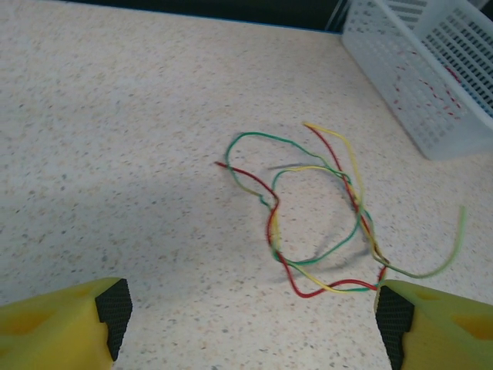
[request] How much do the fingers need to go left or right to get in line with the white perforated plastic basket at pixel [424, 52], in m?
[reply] 0.212 m to the right
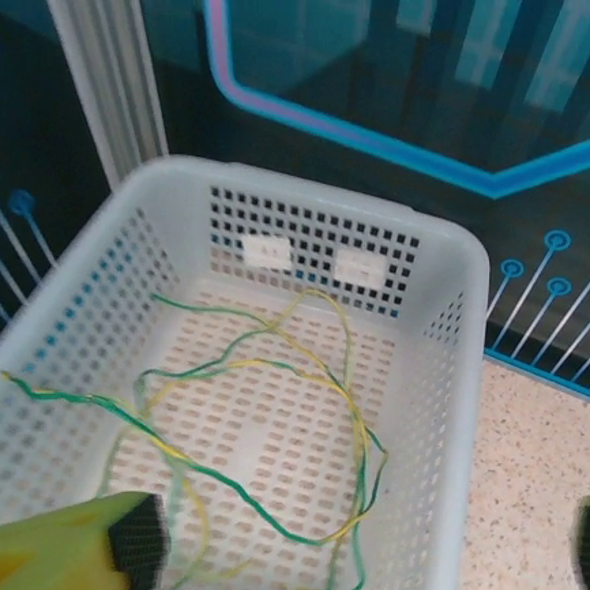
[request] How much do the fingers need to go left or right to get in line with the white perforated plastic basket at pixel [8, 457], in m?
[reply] 0.200 m to the left
